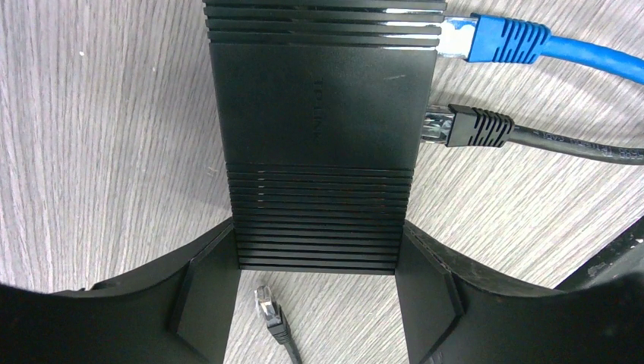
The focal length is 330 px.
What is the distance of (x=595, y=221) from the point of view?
6.22 inches

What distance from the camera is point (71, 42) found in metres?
0.118

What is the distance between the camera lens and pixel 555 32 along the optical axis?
0.114m

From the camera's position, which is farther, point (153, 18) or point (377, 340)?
point (377, 340)

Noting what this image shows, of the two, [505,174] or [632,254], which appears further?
[632,254]

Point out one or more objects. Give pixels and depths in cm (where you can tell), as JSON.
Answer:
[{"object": "black switch", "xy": [319, 114], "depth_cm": 10.0}, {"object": "black cable", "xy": [531, 136]}, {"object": "blue cable", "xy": [531, 42]}, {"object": "table", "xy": [99, 114], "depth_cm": 13.2}]

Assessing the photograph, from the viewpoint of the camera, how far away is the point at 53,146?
0.457 ft

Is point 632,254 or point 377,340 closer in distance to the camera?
point 632,254

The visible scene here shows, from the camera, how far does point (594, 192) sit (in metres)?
0.149

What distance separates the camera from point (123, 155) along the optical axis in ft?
0.465

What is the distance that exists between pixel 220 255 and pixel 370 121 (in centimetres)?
6.6

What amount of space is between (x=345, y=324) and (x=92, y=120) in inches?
6.74

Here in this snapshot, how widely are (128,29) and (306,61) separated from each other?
2.80 inches

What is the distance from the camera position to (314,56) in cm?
9.1

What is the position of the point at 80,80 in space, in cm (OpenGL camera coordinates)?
(-9.3, 3.9, -12.5)

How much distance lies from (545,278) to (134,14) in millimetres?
229

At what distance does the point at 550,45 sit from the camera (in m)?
0.107

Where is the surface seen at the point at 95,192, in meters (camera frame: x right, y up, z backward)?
(-0.106, -0.005, -0.152)
